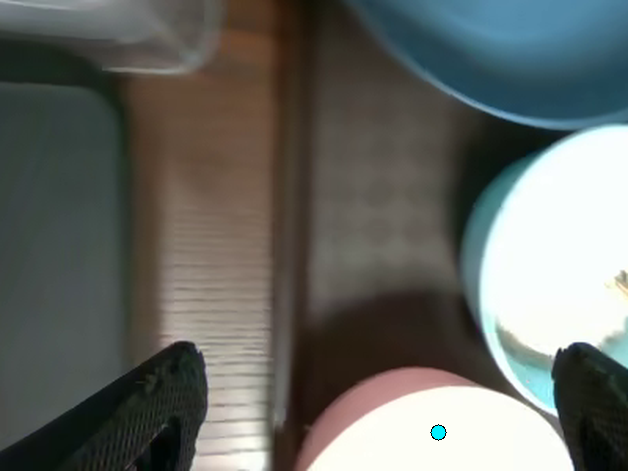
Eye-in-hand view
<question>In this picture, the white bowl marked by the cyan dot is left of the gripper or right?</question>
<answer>Right.</answer>
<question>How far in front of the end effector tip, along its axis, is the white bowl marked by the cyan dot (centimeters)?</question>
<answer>About 5.8 cm.</answer>
